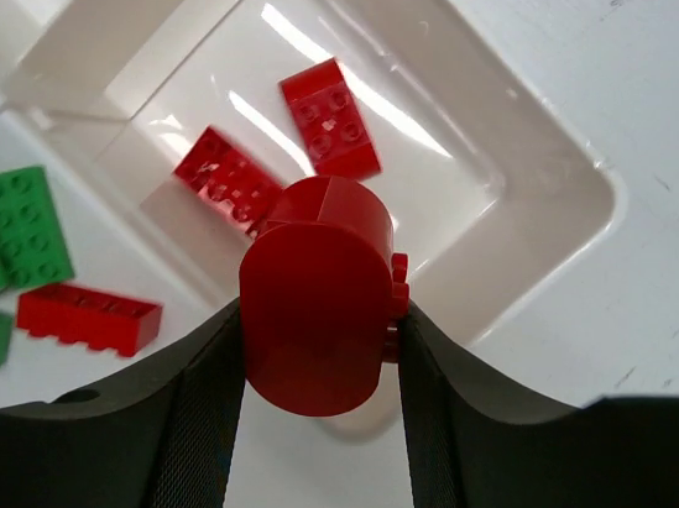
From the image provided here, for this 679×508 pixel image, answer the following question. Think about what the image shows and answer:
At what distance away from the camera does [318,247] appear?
0.389 feet

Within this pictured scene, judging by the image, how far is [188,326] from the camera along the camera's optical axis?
0.276 meters

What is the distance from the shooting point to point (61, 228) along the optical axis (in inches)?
10.59

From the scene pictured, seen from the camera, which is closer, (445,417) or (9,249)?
(445,417)

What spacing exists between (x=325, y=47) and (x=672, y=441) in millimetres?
248

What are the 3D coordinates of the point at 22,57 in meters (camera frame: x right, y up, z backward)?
(-0.126, 0.078, -0.191)

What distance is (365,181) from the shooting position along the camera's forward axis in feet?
0.841

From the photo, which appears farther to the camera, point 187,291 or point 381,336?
point 187,291

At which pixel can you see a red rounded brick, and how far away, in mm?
[318, 276], 122 mm

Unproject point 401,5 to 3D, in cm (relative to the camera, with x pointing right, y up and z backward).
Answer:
(3.0, 12.2, -23.6)

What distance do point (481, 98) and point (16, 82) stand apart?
19.1cm

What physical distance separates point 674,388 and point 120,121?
33.9 centimetres

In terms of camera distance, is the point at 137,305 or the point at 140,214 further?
the point at 137,305

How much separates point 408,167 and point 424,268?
0.181ft

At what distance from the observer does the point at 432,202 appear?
0.259m

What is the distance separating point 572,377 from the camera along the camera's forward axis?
0.894 feet

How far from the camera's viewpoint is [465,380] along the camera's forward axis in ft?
0.277

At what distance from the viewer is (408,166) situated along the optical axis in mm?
256
